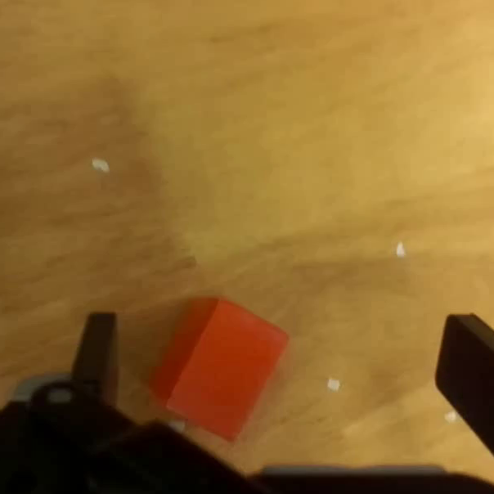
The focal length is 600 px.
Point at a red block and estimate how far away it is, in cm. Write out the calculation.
Position in the image: (228, 372)
Endpoints: (190, 423), (244, 308)
Apparent span = √((244 − 190)² + (423 − 308)²) = 127 px
True span ≈ 3.9 cm
Depth = focal length × true span / apparent span = 600 × 3.9 / 127 = 18.4 cm
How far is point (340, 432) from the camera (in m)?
0.22
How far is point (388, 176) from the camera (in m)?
0.23
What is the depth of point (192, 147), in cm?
21.7
